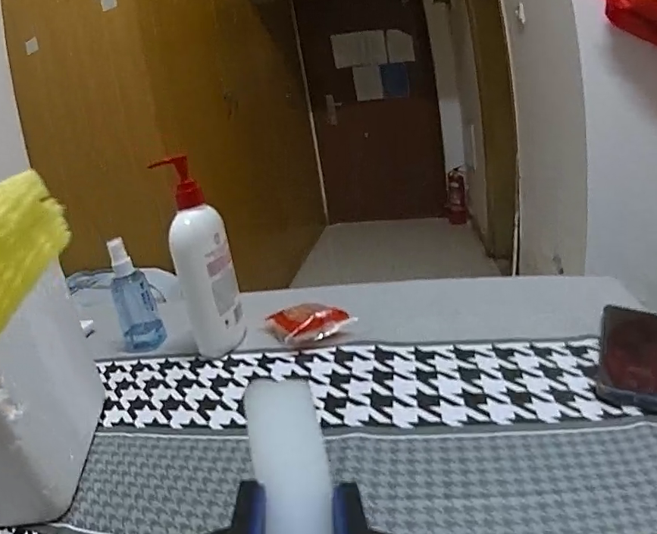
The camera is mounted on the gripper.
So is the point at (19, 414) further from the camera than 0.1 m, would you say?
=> Yes.
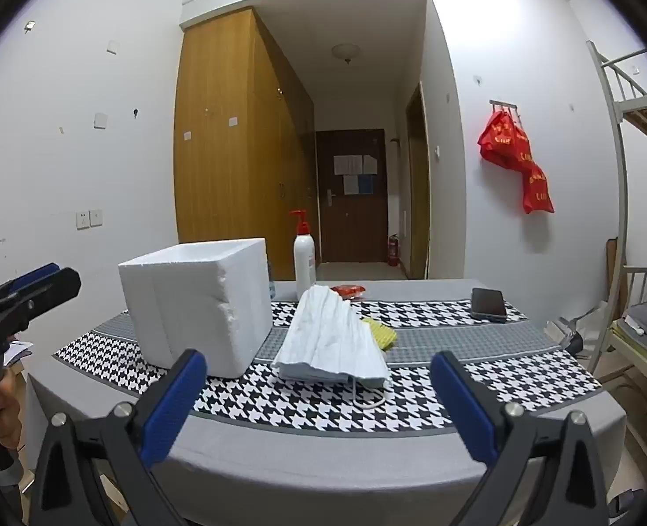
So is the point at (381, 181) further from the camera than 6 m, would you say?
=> No.
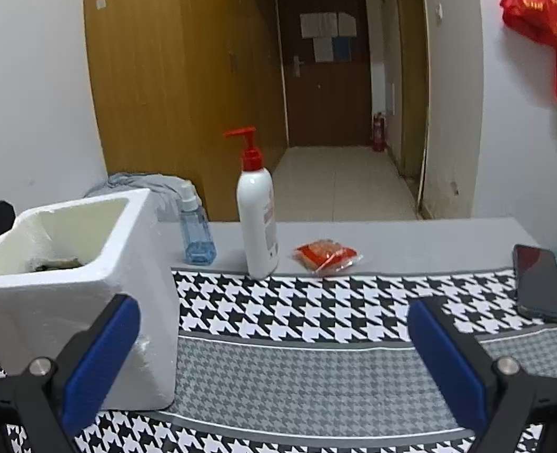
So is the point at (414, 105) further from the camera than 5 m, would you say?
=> No.
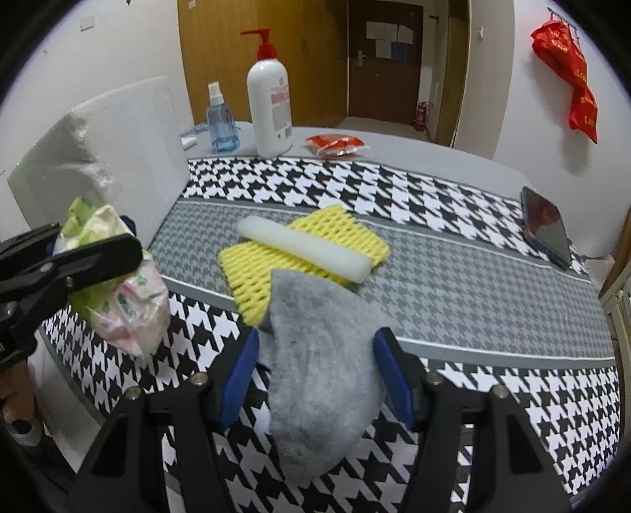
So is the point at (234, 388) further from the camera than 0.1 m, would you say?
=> No.
